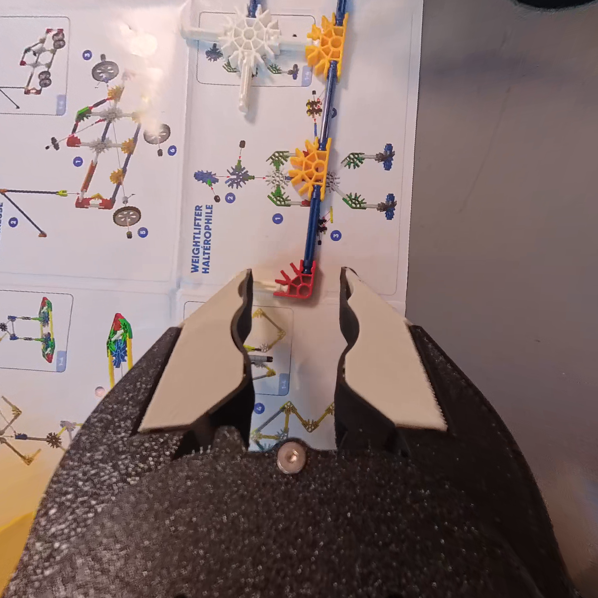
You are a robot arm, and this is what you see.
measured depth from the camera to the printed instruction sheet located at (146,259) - 16.4 cm
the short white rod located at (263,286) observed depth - 16.0 cm
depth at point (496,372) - 15.1 cm
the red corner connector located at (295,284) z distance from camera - 15.5 cm
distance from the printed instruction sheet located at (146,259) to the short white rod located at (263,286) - 8.0 cm
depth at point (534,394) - 14.9 cm
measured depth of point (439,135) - 15.5 cm
